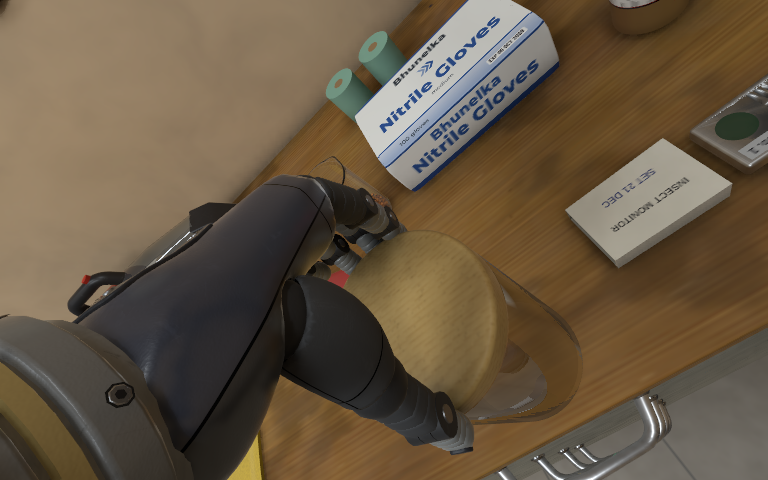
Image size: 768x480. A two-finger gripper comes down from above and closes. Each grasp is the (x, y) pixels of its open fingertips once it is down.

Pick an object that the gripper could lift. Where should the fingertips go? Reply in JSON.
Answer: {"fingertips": [[604, 176], [684, 242]]}

